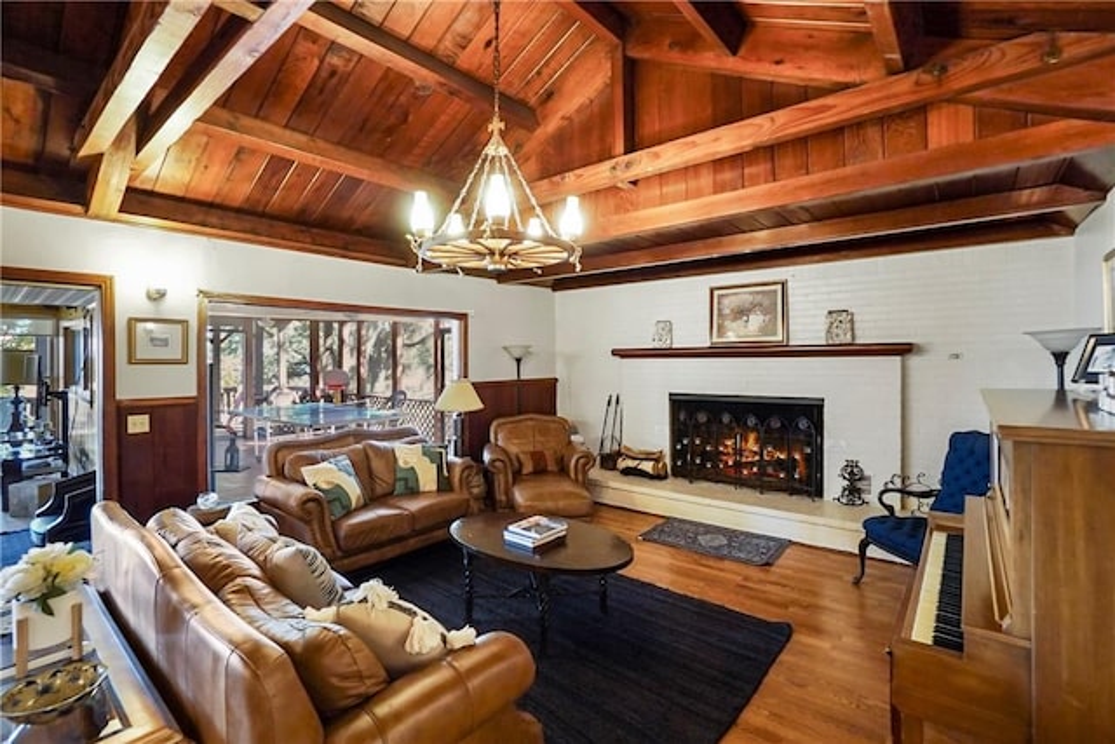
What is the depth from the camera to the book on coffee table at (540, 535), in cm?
312.9
